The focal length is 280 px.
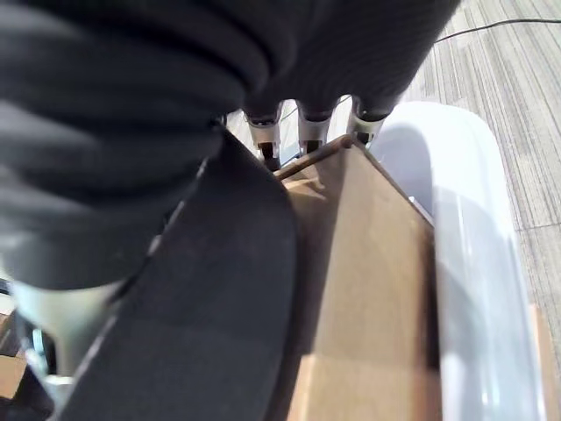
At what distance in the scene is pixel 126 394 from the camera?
63 millimetres

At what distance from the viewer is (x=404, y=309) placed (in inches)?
4.54

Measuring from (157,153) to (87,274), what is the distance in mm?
35

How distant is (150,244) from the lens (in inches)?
2.91

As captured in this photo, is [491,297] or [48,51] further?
[491,297]

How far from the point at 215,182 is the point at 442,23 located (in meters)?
0.07

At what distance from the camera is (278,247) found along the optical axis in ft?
0.30

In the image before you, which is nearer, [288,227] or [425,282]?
[288,227]

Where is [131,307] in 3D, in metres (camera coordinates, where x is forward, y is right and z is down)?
(0.067, -0.033, 0.020)

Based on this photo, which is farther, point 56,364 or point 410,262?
point 410,262

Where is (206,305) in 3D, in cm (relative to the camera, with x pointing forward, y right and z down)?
(7.5, -1.6, 2.2)

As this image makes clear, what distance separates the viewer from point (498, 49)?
0.71 metres

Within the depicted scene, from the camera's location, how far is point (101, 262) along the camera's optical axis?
0.228 ft

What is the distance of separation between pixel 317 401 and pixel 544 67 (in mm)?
891

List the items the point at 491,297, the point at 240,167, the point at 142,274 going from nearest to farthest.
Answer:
1. the point at 142,274
2. the point at 240,167
3. the point at 491,297

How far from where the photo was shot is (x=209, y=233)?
8.1cm

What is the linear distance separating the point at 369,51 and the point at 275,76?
2.5 cm

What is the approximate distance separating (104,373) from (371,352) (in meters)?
0.08

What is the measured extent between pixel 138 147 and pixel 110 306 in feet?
0.13

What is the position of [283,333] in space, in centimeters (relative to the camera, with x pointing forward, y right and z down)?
(8.4, 0.5, 3.3)

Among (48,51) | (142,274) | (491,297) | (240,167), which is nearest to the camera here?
(48,51)

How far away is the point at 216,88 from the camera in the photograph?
6.6 cm

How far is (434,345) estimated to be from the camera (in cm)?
15.3
